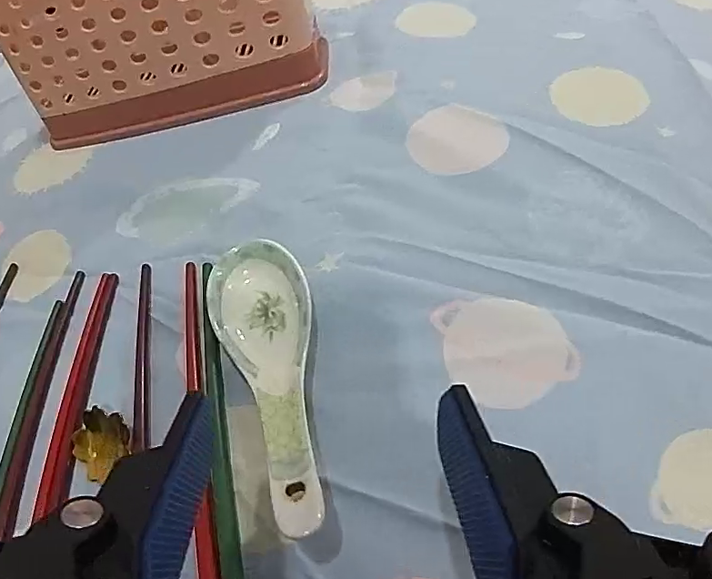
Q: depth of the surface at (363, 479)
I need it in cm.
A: The depth is 16.5 centimeters.
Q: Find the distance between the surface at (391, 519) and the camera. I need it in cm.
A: Maybe 15.6 centimeters.
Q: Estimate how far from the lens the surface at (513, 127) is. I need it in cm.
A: About 24.8 centimeters.
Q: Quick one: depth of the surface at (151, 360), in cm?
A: Its depth is about 20.4 centimeters.
